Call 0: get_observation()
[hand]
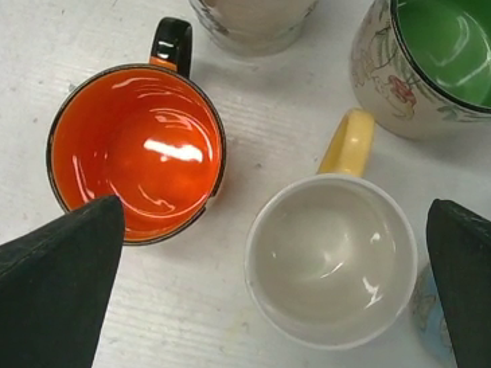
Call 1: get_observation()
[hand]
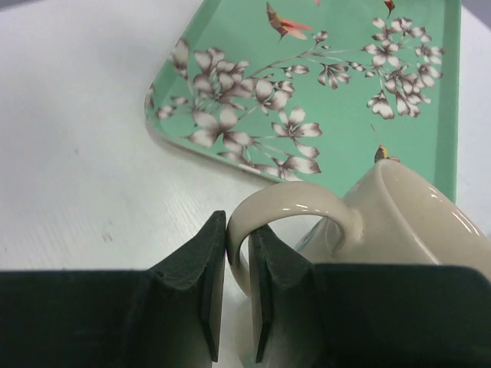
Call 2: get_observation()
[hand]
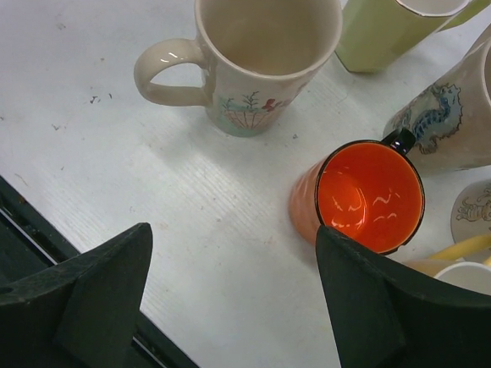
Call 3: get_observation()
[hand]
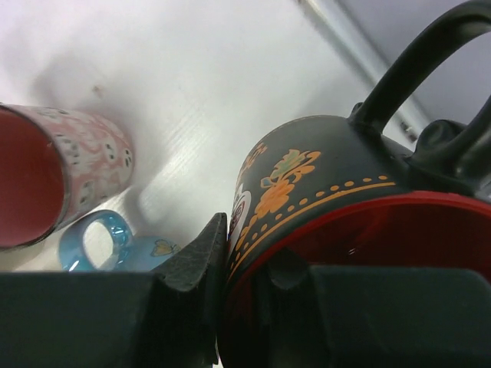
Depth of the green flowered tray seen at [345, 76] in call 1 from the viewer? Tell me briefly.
It's roughly 34.1 centimetres from the lens.
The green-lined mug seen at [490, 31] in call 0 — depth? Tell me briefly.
Around 32.6 centimetres.
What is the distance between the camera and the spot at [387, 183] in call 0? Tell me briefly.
That's 34.5 centimetres.
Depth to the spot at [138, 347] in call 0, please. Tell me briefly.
I'd say 34.4 centimetres.
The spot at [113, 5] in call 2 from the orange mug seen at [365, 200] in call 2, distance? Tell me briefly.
About 31.9 centimetres.
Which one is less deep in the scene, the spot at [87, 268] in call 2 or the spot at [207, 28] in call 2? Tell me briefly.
The nearer one is the spot at [87, 268] in call 2.
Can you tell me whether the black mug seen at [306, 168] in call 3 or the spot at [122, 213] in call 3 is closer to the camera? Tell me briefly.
Pretty sure it's the black mug seen at [306, 168] in call 3.
